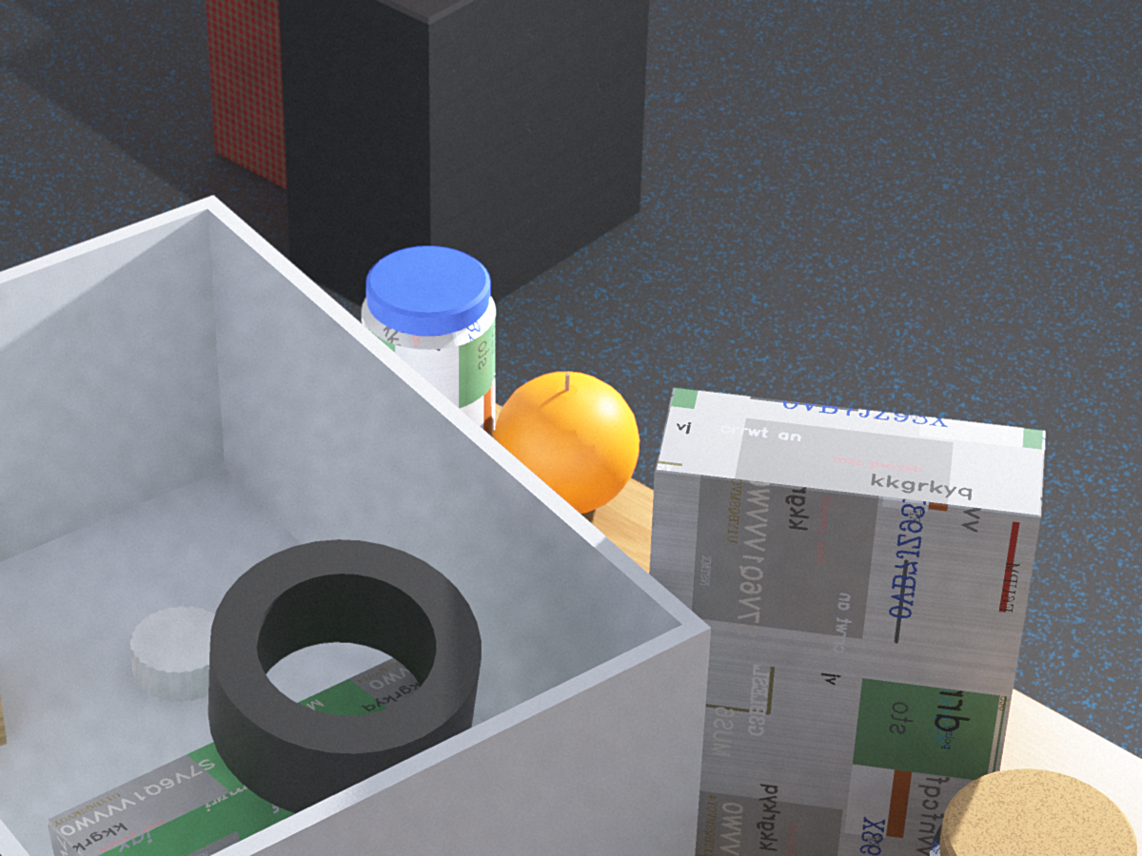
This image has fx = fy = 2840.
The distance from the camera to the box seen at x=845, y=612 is 121 cm.
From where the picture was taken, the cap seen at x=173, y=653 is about 138 cm away.
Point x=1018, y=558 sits 117 cm from the camera.
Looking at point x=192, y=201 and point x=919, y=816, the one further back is point x=192, y=201.
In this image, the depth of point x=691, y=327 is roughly 284 cm.
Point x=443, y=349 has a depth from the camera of 144 cm.
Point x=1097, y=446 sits 270 cm from the camera.
